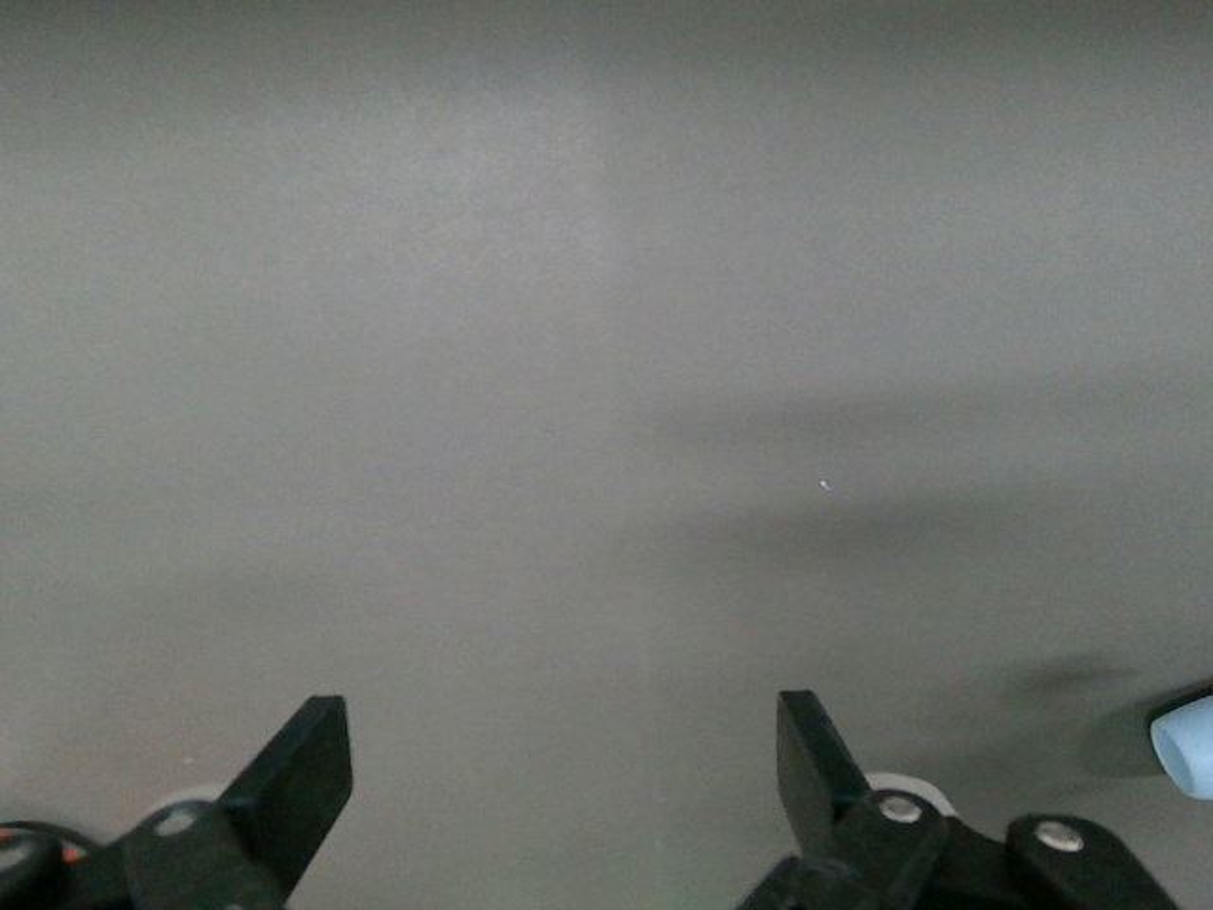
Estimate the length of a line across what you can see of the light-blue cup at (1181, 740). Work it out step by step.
True span ≈ 5.4 cm
Edge pixels: (1181, 708), (1181, 789)
Apparent span = 789 - 708 = 81 px
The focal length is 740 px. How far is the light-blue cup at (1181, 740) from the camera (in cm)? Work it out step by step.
Distance from the camera = focal length * true span / apparent span = 740 * 5.4 / 81 = 49.3 cm
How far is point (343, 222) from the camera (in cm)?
47.5
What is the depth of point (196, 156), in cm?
46.9
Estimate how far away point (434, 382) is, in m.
0.50
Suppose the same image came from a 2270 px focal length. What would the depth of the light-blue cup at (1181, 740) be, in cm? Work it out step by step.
Distance from the camera = focal length * true span / apparent span = 2270 * 5.4 / 81 = 151.3 cm
